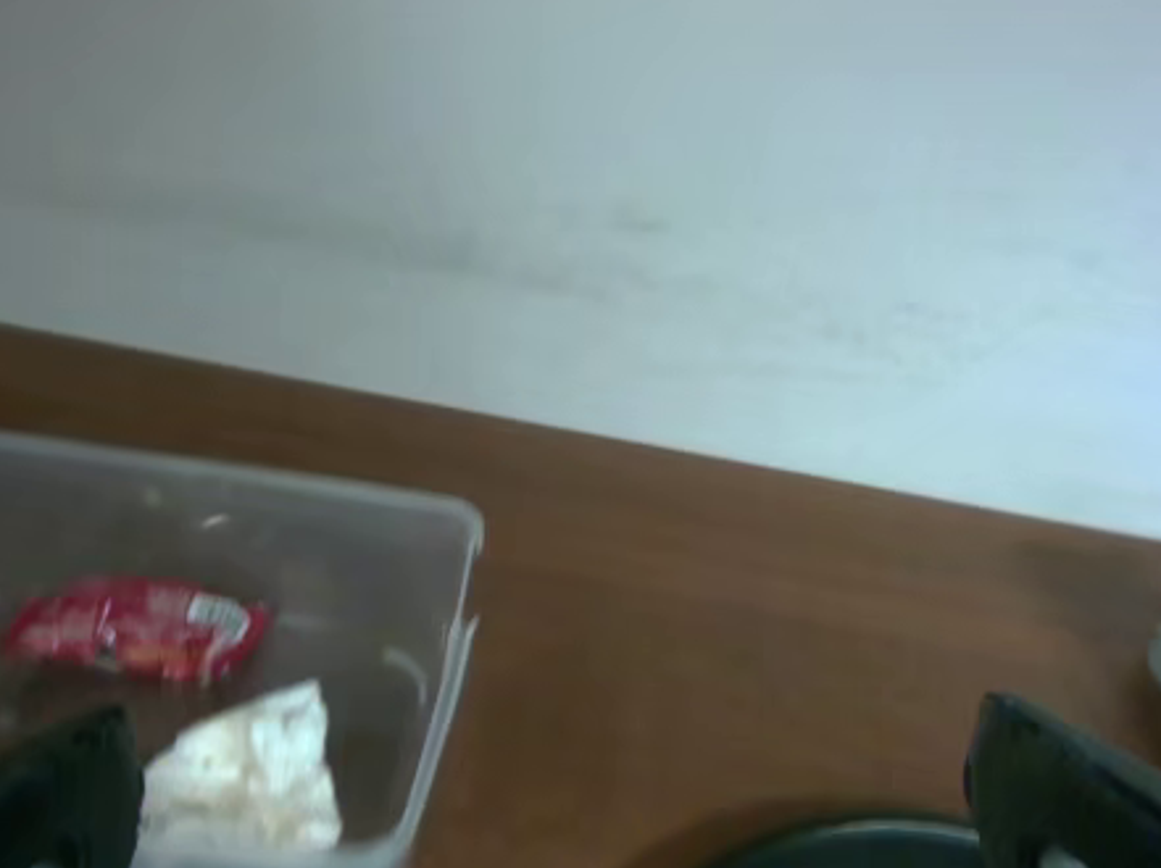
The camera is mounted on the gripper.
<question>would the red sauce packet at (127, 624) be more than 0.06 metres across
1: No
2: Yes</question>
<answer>1</answer>
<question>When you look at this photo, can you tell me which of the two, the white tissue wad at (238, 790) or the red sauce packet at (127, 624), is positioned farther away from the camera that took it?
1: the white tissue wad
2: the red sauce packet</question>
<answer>2</answer>
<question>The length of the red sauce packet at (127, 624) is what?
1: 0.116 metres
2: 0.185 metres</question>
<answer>1</answer>
